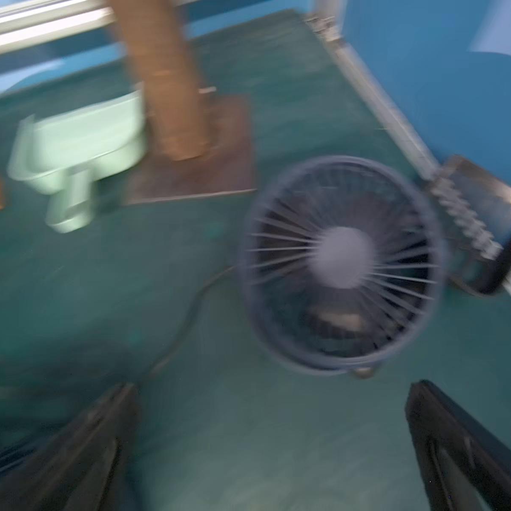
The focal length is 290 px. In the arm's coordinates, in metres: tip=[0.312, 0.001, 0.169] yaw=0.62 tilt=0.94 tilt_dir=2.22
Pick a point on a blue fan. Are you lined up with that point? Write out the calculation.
Blue fan: pixel (342, 258)
Spot straight below the gripper: (275, 409)
Gap right in the image ≈ 0.044 m
Gap up in the image ≈ 0.084 m
Image right, in the arm's axes = (cos(yaw), sin(yaw)) = (cos(0.62), sin(0.62)) = (0.814, 0.581)
Image up, in the arm's axes = (-sin(yaw), cos(yaw)) = (-0.581, 0.814)
Move = gap right * image right + gap up * image up = 0.044 * (0.814, 0.581) + 0.084 * (-0.581, 0.814) = (-0.013, 0.094) m
New position = tip + move = (0.312, 0.001) + (-0.013, 0.094) = (0.299, 0.095) m
Distance to move = sqrt((-0.013)^2 + 0.094^2) = 0.095 m
Lined up (within 0.02 m)? 0.095 >= 0.02, so no
